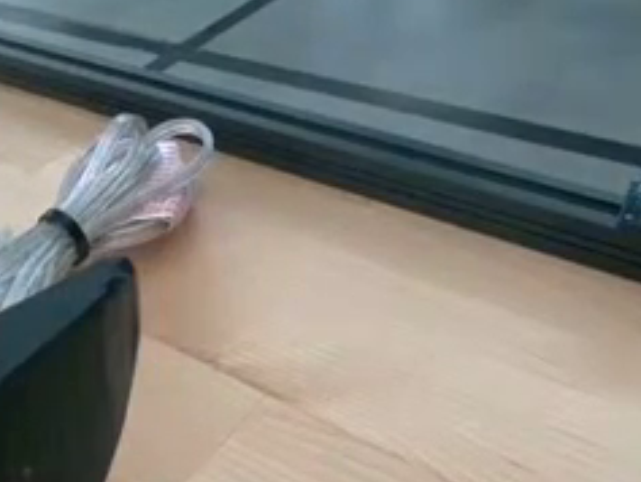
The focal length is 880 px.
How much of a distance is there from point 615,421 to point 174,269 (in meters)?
0.165

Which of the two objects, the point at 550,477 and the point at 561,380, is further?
the point at 561,380

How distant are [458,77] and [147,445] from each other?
1747 mm

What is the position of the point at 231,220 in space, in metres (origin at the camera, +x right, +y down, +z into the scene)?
(-0.035, -0.008, 0.351)

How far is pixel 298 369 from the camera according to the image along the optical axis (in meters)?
0.284

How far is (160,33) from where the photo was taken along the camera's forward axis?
228.8 centimetres

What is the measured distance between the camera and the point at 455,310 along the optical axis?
295 millimetres

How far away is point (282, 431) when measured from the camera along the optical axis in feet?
0.870

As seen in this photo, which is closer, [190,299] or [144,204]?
[190,299]

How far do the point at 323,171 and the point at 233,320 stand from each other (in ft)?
0.288

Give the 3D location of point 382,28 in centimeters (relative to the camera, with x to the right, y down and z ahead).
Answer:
(15.6, -53.0, 215.4)

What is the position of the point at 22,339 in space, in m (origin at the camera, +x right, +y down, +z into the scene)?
(-0.029, 0.009, 0.087)

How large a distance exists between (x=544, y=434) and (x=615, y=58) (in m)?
1.807

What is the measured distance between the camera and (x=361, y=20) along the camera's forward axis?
221.2 centimetres

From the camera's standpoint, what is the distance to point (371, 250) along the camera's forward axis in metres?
0.325

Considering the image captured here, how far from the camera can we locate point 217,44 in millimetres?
2194

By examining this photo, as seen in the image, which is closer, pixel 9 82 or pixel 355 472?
pixel 355 472

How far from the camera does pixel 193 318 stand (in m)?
0.310

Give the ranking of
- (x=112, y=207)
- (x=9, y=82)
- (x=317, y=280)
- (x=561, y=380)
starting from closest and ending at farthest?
(x=561, y=380) → (x=317, y=280) → (x=112, y=207) → (x=9, y=82)

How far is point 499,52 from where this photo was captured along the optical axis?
6.527ft

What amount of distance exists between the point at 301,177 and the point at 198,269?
0.068 metres

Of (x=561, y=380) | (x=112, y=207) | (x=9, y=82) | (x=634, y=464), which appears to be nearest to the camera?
(x=634, y=464)
